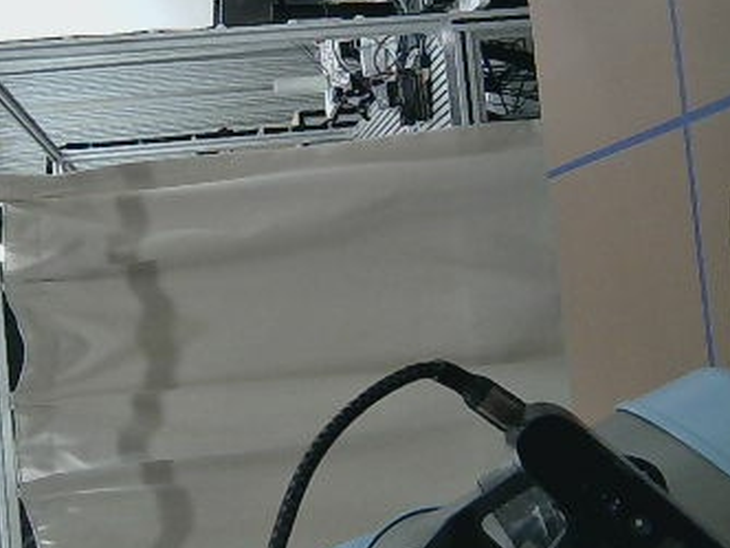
Taking the point at (658,106) as the reference, how far behind it is the point at (429,133) in depth in m? -> 0.91
Tell which is farther away: the point at (454,69) or the point at (643,282). -> point at (454,69)
What distance separates the point at (451,5) from the camera in m? -> 2.13
Report the depth value at the point at (326,331). (Unit: m) -> 1.94
So how far away from us is the point at (537,133) in this picture in m? -> 1.99
Estimate the true distance between the point at (643,282) and the point at (658,106). (Unit: m) -> 0.19
